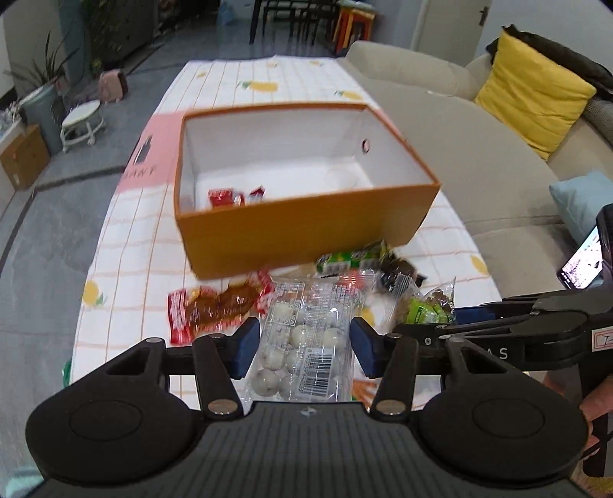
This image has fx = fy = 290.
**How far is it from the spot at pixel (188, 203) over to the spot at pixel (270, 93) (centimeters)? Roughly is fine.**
roughly 50 cm

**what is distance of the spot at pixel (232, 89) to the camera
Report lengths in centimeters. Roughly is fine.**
roughly 67 cm

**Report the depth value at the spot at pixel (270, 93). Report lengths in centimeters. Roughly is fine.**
roughly 66 cm

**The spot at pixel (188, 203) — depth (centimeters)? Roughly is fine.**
roughly 32 cm

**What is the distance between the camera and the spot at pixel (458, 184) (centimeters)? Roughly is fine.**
roughly 54 cm

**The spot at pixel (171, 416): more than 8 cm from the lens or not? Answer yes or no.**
no

